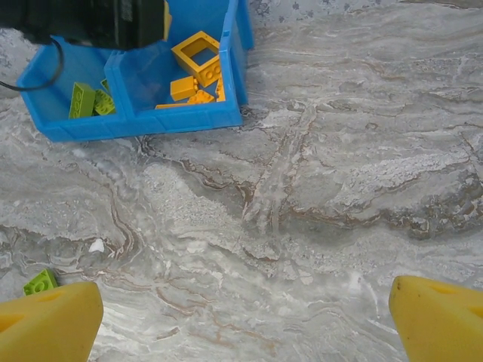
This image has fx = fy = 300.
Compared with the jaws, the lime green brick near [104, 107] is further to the left in the image.
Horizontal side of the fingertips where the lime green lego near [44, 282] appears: left
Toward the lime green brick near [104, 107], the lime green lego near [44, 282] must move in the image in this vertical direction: up.
